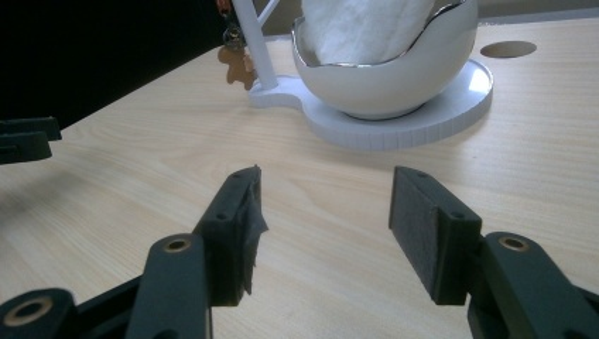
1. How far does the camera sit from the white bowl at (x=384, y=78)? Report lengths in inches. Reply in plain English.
7.8 inches.
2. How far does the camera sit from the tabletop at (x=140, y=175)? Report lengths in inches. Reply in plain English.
11.9 inches.
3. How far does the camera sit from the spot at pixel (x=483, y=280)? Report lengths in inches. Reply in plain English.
2.6 inches.
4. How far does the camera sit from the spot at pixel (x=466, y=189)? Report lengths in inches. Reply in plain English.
7.2 inches.
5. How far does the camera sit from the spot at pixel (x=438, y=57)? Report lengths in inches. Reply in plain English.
7.6 inches.
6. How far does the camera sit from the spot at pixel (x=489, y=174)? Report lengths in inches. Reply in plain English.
7.4 inches.
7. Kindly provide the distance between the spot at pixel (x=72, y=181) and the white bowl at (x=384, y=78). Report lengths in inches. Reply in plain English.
My estimate is 13.0 inches.
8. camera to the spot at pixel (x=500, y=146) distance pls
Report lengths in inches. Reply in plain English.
Close to 8.1 inches.
